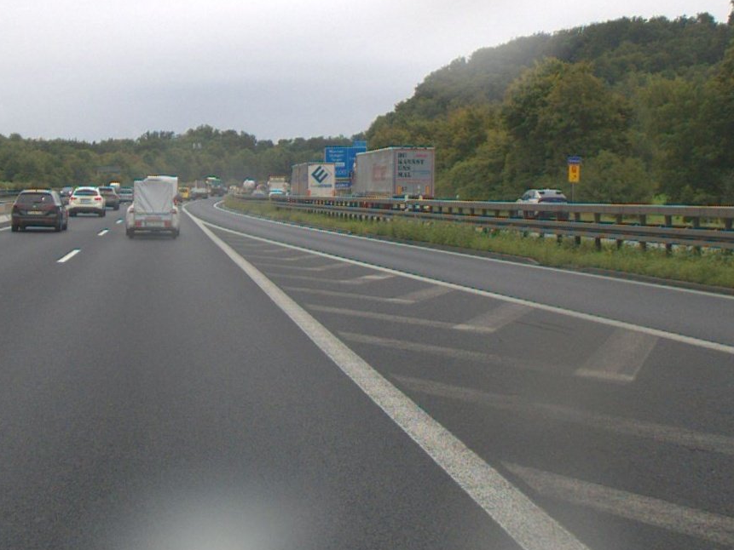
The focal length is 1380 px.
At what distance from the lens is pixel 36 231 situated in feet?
156

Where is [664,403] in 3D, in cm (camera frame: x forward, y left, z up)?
(1062, -218, -90)

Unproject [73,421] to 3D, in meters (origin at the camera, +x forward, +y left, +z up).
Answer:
(9.05, 1.94, -0.93)

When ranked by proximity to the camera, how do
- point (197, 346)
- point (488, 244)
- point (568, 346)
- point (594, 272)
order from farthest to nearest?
point (488, 244)
point (594, 272)
point (568, 346)
point (197, 346)

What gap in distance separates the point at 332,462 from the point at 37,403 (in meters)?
2.81

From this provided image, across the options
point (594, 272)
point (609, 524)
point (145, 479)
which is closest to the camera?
point (609, 524)

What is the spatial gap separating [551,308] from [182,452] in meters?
11.5

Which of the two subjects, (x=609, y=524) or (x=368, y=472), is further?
(x=368, y=472)

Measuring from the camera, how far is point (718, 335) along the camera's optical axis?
52.1 ft

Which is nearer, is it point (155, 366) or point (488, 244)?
point (155, 366)

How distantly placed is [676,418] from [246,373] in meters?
3.45

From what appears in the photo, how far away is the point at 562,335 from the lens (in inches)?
605

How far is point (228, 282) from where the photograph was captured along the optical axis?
2328 cm

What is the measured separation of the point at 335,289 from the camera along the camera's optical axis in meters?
21.8

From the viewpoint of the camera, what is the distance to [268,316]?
17.0m

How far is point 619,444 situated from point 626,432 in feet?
1.09

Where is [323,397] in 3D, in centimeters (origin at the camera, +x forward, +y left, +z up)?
(1048, 33, -87)

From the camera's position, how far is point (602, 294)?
21752 millimetres

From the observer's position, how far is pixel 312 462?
7897 millimetres

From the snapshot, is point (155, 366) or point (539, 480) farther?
point (155, 366)

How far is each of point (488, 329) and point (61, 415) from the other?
7285 millimetres

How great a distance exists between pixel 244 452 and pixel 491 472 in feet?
4.71

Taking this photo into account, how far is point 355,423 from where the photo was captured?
9.26 metres
